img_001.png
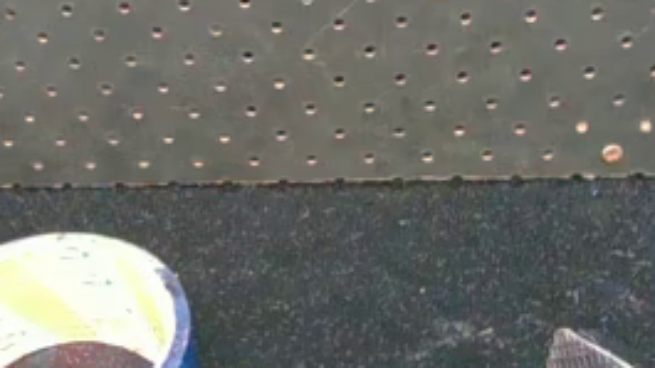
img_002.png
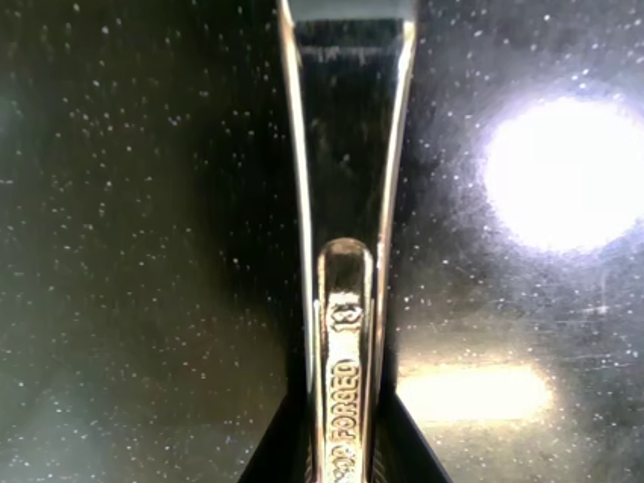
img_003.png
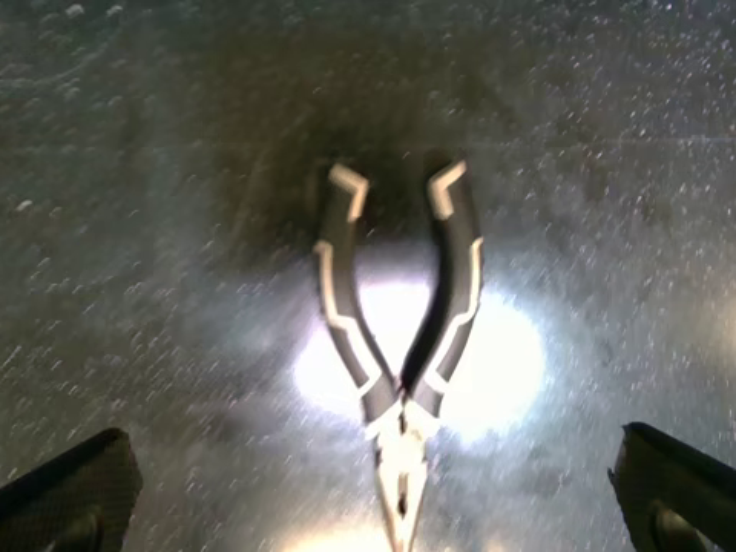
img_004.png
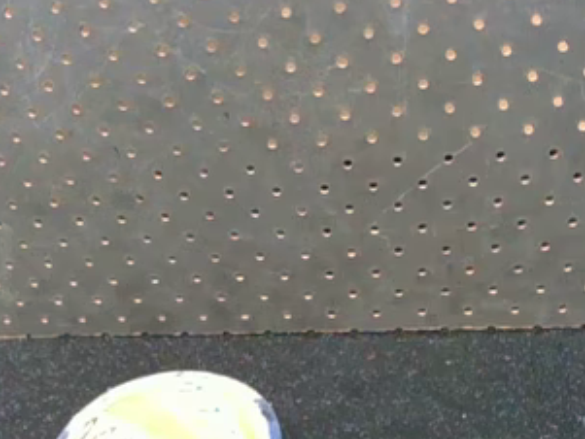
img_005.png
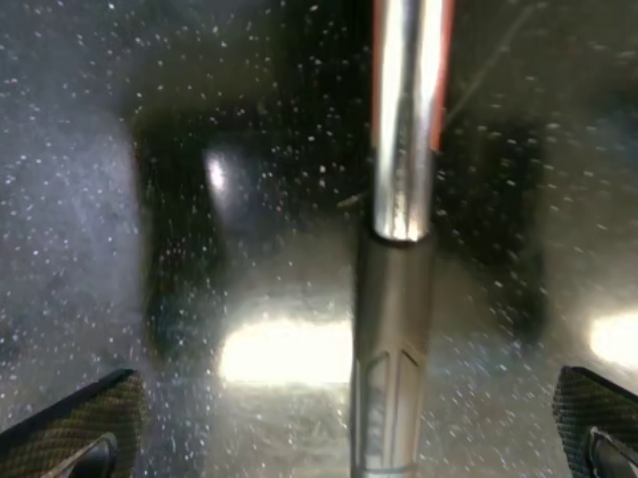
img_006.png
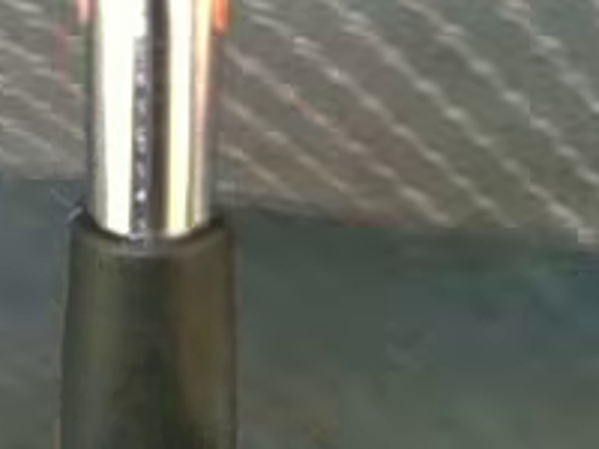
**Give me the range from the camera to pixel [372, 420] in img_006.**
33.3cm

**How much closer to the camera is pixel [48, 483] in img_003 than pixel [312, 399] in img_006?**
25.6cm

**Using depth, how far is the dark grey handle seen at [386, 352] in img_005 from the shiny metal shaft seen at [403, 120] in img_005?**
5.3cm

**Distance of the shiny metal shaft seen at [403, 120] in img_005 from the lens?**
8.3cm

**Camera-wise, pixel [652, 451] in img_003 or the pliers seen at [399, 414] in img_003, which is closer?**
pixel [652, 451] in img_003

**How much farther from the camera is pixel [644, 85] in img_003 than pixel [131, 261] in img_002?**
8.8cm

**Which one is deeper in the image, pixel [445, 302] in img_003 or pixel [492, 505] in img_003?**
pixel [492, 505] in img_003

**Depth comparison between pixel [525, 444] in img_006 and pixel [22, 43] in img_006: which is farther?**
pixel [525, 444] in img_006

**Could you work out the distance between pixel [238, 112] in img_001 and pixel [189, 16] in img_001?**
5.0cm

